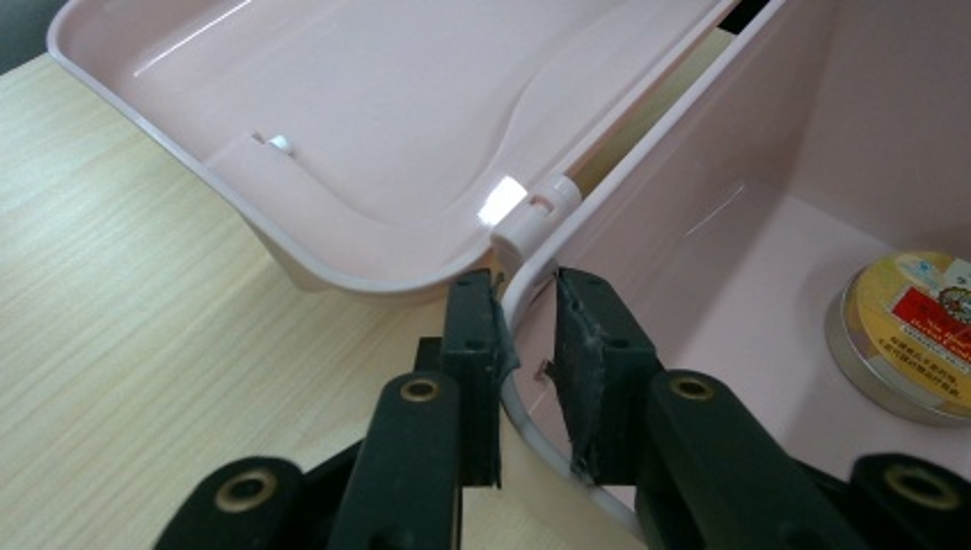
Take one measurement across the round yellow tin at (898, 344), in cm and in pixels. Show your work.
Actual size ≈ 7.2 cm
Edges: (898, 253), (898, 415)
Size in pixels = 415 − 253 = 162 px
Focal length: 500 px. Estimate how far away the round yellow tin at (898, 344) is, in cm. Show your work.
Depth = focal length × actual size ÷ size in pixels = 500 × 7.2 ÷ 162 = 22.2 cm
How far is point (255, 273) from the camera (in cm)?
24.9
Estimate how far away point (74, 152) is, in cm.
29.6
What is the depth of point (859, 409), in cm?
21.0
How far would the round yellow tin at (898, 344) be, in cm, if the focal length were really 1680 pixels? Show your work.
Depth = focal length × actual size ÷ size in pixels = 1680 × 7.2 ÷ 162 = 74.7 cm
